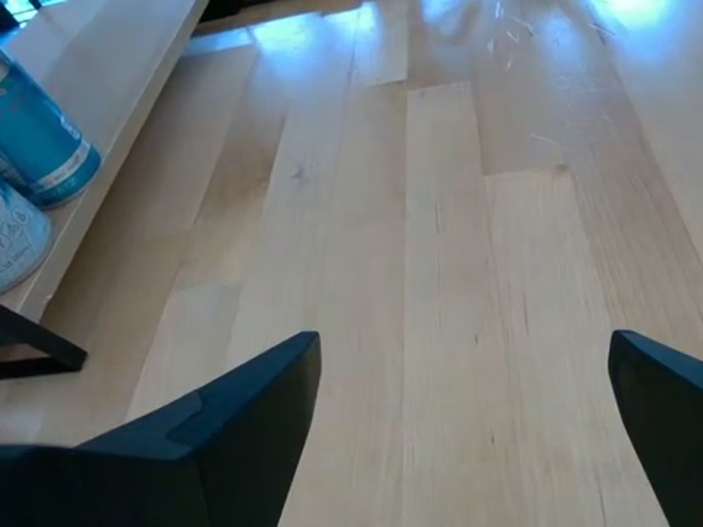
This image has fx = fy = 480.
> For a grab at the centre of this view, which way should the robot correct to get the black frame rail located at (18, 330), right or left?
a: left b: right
a
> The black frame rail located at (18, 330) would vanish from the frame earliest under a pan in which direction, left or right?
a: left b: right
b
